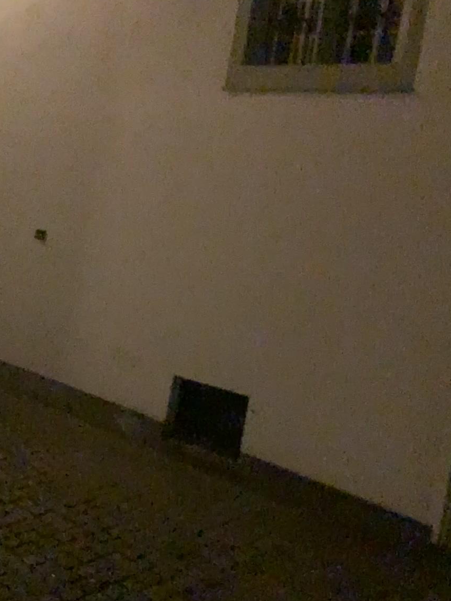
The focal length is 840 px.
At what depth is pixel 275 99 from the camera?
4957 mm

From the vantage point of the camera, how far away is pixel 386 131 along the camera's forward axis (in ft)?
15.1

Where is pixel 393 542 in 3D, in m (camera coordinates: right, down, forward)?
(0.87, 1.25, 4.38)

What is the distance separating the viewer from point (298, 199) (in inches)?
192

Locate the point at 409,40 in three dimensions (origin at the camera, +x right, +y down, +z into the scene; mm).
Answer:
(981, -1385, 4514)

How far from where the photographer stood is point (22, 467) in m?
4.84

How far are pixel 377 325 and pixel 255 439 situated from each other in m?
1.05

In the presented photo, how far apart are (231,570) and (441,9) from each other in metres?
3.03

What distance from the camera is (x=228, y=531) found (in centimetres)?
432

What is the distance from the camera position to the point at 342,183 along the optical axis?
4.73 metres

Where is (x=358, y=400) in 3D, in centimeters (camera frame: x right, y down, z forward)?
(72, 54, 461)

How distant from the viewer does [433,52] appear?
14.6ft

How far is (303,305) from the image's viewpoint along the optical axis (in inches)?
191

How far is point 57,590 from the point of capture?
3.48 meters
